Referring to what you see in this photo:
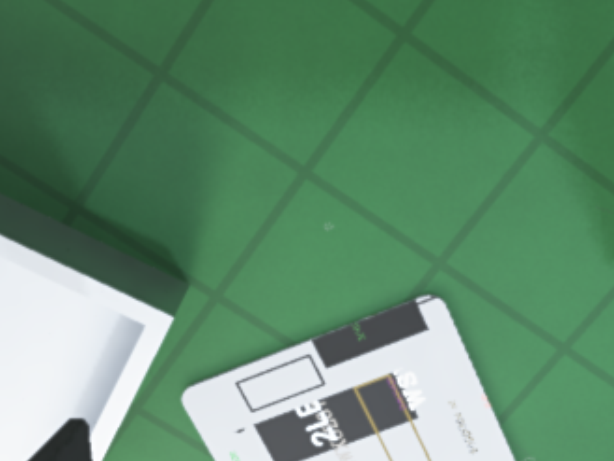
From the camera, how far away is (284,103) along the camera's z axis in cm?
16.8

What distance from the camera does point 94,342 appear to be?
0.184 meters

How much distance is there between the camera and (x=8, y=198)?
0.584 ft

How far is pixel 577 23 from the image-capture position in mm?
159
